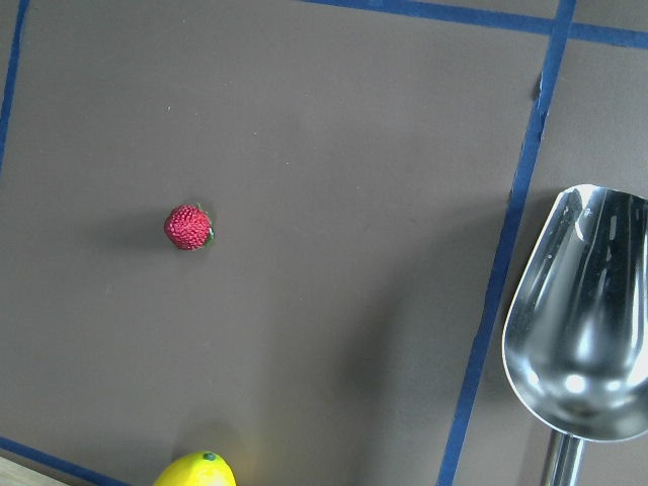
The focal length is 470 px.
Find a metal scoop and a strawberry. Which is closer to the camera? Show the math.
Metal scoop: at (574, 341), depth ≈ 27.6 cm
Strawberry: at (187, 225), depth ≈ 32.5 cm
Comparison: 27.6 < 32.5
Closer to the camera: metal scoop
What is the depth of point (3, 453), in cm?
39.4
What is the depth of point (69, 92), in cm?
36.5
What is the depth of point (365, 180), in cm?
32.1
